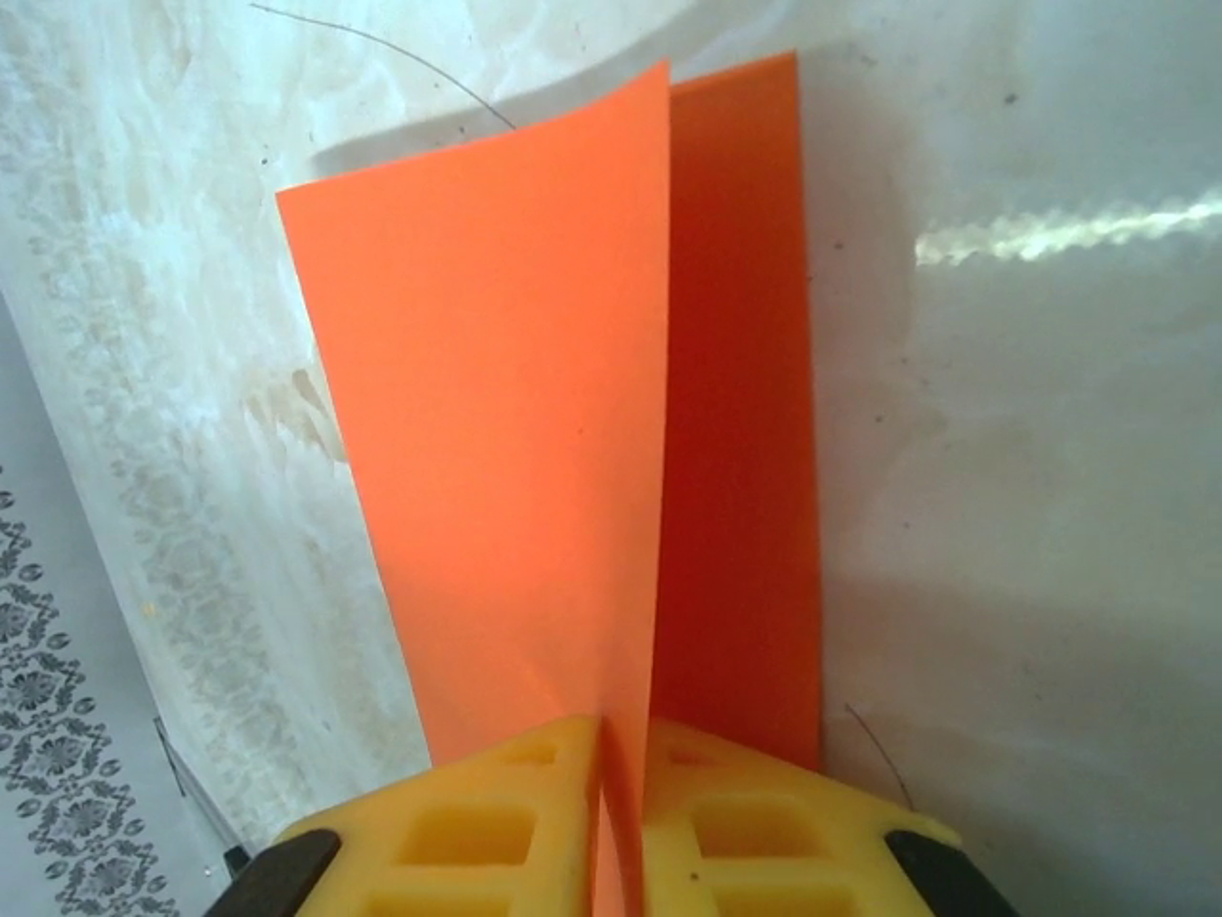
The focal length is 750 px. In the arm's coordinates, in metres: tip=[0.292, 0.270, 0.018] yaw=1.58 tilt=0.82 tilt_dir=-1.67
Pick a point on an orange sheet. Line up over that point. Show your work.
Orange sheet: pixel (493, 285)
Spot straight below the gripper: (668, 715)
Gap right in the image ≈ -0.028 m
Gap up in the image ≈ 0.054 m
Image right, in the arm's axes = (cos(yaw), sin(yaw)) = (cos(1.58), sin(1.58)) = (-0.009, 1.000)
Image up, in the arm's axes = (-sin(yaw), cos(yaw)) = (-1.000, -0.009)
Move = gap right × image right + gap up × image up = -0.028 × (-0.009, 1.000) + 0.054 × (-1.000, -0.009) = (-0.054, -0.028) m
Target = tip + move = (0.292, 0.270) + (-0.054, -0.028) = (0.238, 0.242) m
Distance to move = √((-0.054)² + (-0.028)²) = 0.061 m
Lined up to begin with (within 0.02 m)? 0.061 ≥ 0.02, so no
